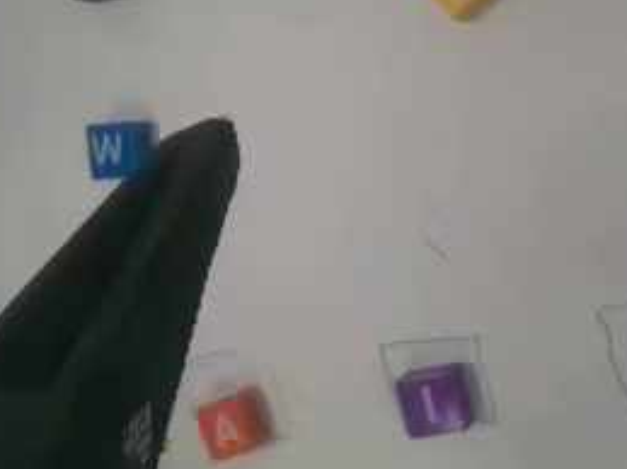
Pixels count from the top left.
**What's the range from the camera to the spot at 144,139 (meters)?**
0.436

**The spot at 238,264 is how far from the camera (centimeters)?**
42.9

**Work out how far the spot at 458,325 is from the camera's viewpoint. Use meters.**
0.374

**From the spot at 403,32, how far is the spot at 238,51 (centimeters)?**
9.1

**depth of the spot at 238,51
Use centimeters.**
40.9

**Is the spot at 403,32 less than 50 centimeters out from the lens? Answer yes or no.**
yes

